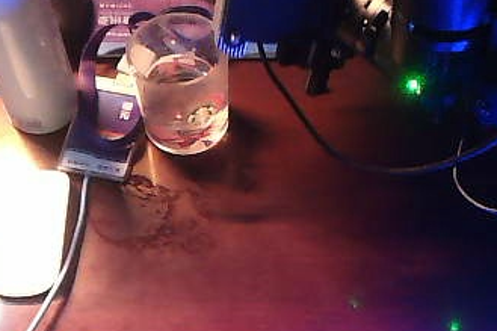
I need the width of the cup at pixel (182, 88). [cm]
roughly 7.1 centimeters

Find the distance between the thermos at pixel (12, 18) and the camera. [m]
roughly 0.491 meters

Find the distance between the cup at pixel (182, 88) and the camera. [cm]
roughly 51.1 centimeters

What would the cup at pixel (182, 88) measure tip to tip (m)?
roughly 0.116 meters

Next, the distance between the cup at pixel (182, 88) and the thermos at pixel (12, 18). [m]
roughly 0.129 meters

